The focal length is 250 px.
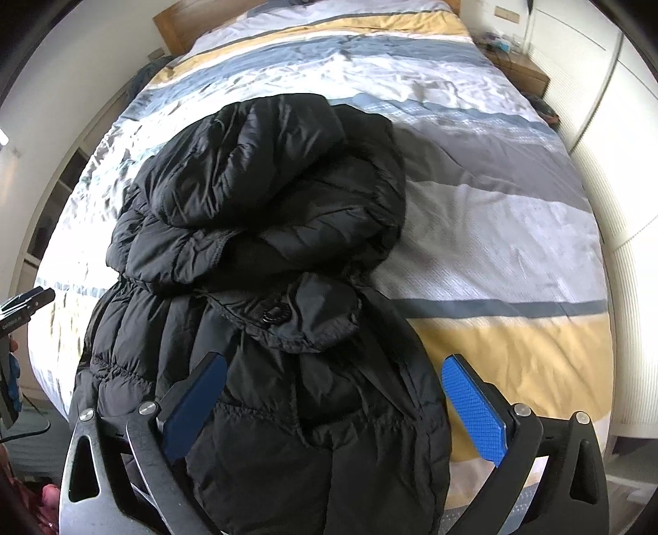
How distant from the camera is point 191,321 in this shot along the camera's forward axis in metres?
0.25

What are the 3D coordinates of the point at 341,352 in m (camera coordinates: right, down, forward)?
(0.006, 0.066, 0.231)

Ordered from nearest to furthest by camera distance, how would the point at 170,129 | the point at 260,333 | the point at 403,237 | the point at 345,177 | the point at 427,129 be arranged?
the point at 260,333
the point at 345,177
the point at 403,237
the point at 427,129
the point at 170,129

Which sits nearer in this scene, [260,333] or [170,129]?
[260,333]

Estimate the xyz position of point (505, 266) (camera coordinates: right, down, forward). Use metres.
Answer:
(0.217, -0.018, 0.273)

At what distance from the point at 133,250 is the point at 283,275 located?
216mm

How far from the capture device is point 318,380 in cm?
22.4

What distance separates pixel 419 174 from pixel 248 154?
23.5cm

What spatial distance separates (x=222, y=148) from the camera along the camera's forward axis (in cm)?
23.7

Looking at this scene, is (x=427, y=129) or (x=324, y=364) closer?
(x=324, y=364)

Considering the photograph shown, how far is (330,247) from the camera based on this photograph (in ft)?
0.79

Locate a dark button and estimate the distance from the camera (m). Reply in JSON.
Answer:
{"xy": [274, 316], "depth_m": 0.226}

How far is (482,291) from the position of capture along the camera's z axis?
264 mm

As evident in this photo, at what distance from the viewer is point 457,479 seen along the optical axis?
0.20m

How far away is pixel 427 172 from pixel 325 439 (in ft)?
1.18

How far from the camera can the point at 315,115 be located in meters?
0.26

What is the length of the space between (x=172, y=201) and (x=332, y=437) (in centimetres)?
28.6

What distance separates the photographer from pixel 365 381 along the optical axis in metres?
0.23
